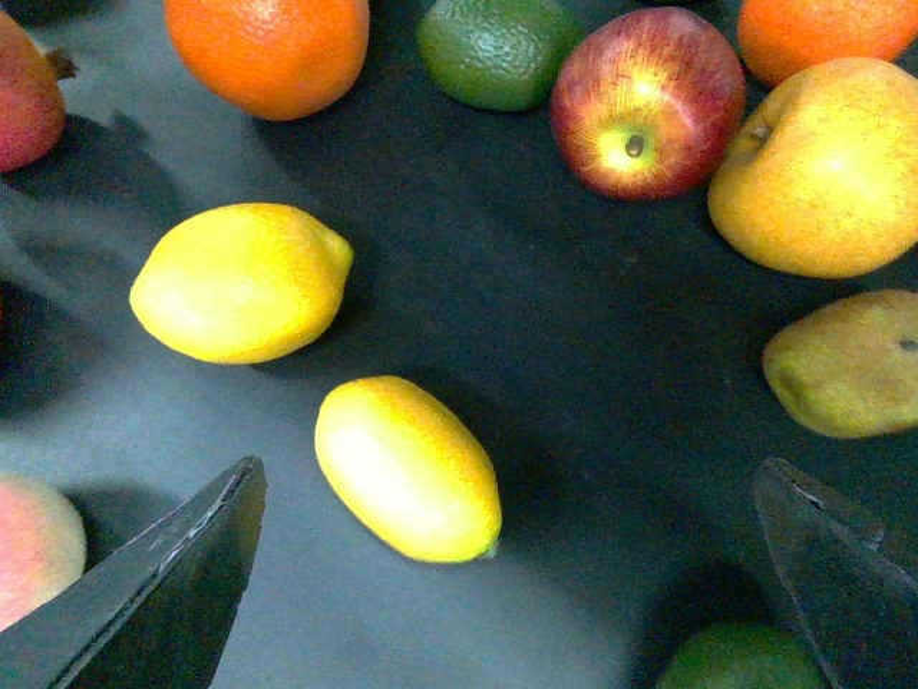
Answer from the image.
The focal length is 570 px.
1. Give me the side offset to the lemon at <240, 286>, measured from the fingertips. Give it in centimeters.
9.1 centimetres left
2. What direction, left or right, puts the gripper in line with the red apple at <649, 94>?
right
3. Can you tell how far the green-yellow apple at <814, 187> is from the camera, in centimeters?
roughly 21.6 centimetres
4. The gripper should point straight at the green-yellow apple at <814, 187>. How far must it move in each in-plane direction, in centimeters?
12.7 centimetres right, 1.6 centimetres up
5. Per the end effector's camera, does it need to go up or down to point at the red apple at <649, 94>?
up
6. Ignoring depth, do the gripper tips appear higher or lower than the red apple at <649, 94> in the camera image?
lower
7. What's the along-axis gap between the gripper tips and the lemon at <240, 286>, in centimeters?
roughly 12.3 centimetres
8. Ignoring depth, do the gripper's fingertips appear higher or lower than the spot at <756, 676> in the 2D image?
higher
